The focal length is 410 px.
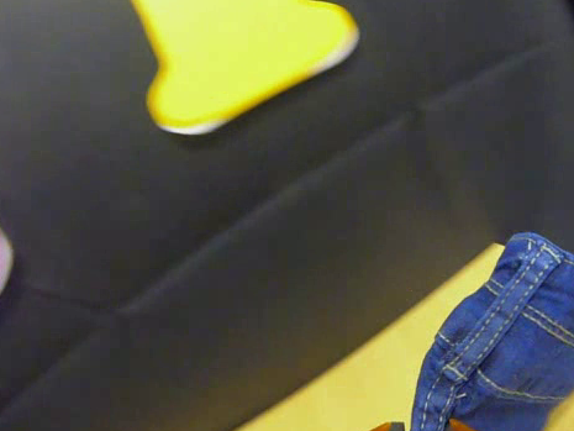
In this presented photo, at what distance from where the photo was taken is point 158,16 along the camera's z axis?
0.28 metres

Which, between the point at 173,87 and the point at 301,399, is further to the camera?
the point at 301,399

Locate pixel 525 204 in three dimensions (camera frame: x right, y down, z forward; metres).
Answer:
(0.307, -0.022, 0.447)

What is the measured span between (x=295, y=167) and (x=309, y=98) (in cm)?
7.1

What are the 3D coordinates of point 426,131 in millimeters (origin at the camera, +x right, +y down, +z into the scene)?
(139, -101, 382)

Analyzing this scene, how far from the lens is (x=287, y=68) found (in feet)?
1.05

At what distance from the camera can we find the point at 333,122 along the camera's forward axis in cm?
35.2

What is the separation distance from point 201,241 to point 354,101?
19.9 cm

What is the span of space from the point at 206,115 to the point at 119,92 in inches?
3.20

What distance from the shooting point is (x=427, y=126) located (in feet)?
1.25

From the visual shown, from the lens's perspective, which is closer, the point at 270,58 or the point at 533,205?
the point at 270,58

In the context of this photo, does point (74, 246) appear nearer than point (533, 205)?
Yes

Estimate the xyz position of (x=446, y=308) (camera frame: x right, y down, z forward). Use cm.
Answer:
(17.5, 11.8, 40.4)

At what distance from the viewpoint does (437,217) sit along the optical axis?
42.3 cm

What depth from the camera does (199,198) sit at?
1.117 feet

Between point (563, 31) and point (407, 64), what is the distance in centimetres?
25.1

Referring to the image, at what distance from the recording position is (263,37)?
307 mm

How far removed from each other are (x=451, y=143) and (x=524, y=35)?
0.622ft

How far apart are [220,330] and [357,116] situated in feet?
0.90

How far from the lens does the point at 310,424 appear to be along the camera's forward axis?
36.6 centimetres

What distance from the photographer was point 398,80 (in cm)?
35.4
